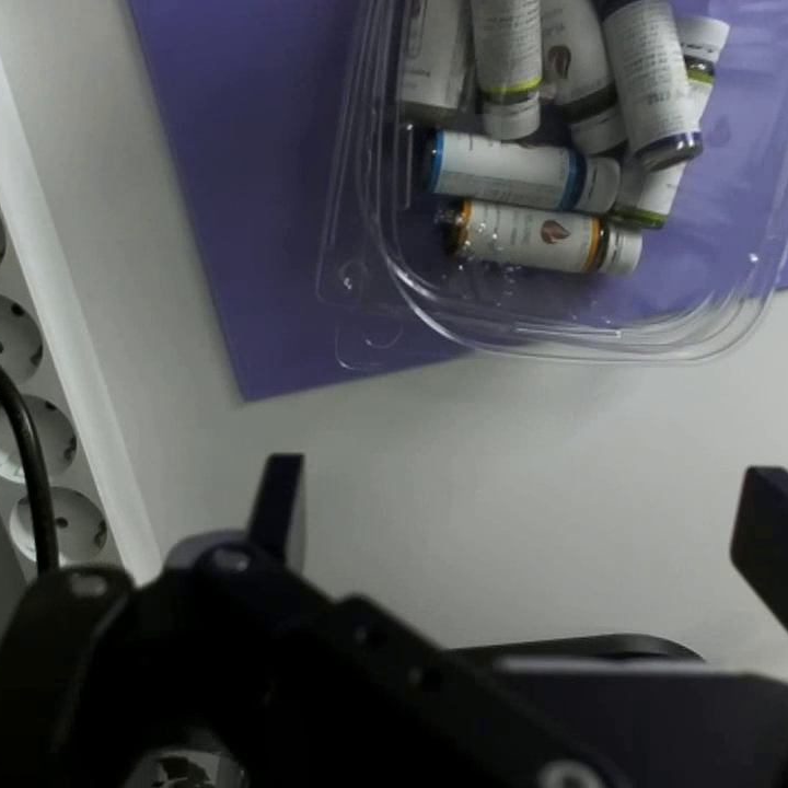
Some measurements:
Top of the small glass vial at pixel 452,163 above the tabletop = 3cm
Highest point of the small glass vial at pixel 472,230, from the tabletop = 3cm
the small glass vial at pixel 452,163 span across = 2cm
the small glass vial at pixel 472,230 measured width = 2cm
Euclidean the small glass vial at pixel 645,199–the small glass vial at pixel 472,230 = 7cm
